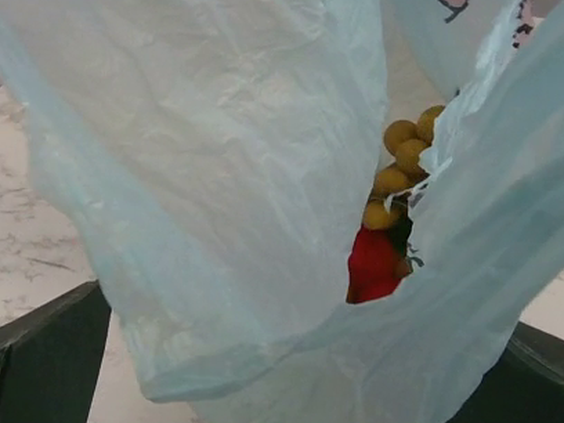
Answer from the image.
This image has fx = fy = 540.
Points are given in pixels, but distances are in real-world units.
(1) Can you measure pixel (369, 268) to pixel (512, 372)? Use a full sentence.
Solution: The estimated distance from pixel (512, 372) to pixel (369, 268) is 289 millimeters.
(2) how much behind pixel (512, 372) is pixel (369, 268)
Use a full sentence.
Solution: Relative to the camera, pixel (369, 268) is deeper than pixel (512, 372) by 288 millimeters.
(3) How much distance separates the camera from pixel (11, 238)? Use a full sentence.
Solution: The range from the camera to pixel (11, 238) is 475 millimeters.
(4) What is the depth value of pixel (481, 415)? Use a full sentence.
Solution: The z-distance from the camera to pixel (481, 415) is 107 millimeters.
(5) Is distance camera to pixel (2, 285) smaller than 800 millimeters? Answer yes or no.
Solution: Yes.
